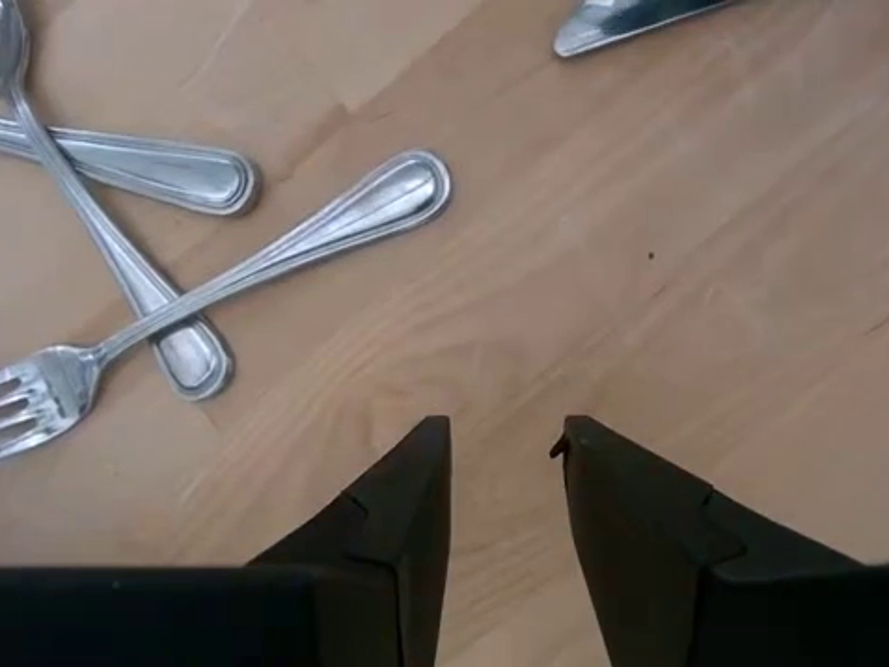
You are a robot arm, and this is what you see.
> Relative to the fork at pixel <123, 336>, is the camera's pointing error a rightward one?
Yes
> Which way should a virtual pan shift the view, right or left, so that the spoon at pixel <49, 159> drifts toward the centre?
Left
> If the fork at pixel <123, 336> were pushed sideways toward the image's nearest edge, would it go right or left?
Left
